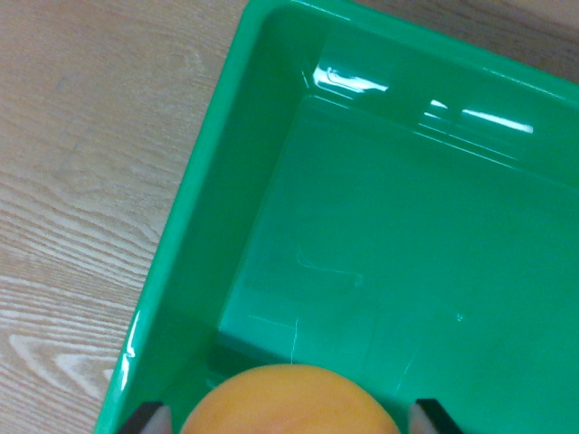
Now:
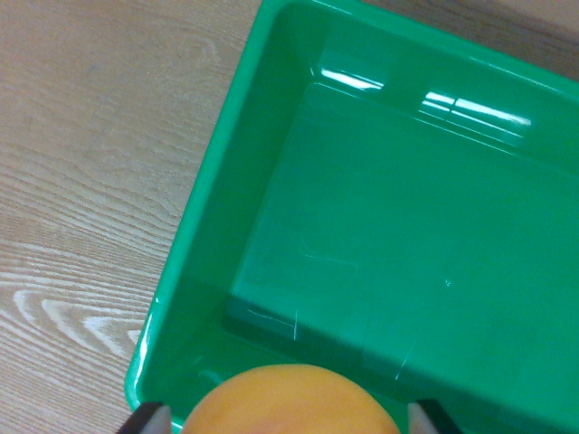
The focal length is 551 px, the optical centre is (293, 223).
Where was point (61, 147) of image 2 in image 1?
[28, 167]
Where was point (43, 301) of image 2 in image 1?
[11, 337]
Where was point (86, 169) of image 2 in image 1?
[56, 191]
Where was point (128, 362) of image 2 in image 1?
[103, 401]
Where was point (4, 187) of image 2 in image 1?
out of view
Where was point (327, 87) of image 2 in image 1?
[324, 100]
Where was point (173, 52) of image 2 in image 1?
[152, 62]
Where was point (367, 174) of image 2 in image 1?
[369, 196]
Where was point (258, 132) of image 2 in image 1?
[244, 154]
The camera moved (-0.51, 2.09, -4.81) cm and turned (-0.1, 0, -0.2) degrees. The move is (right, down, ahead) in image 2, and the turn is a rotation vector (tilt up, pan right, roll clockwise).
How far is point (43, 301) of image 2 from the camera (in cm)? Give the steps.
Match in image 1: (11, 337)
Lens distortion: small
Without the rotation = (11, 337) rotated by (0.1, 0, 0.2) degrees = (11, 335)
Disparity in y = 335 - 301 = 34 px
Pixels from centre = 335 - 223 = 112 px
Depth = (focal length * move down - pixels from centre * move ahead) / disparity = (551 * 2.09 - 112 * (-4.81)) / 34 = (1151.59 - (-538.72)) / 34 = 1690.31 / 34 = 49.7 cm
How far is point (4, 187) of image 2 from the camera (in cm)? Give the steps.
Match in image 1: out of view, so can't triangulate
Depth: about 49.6 cm
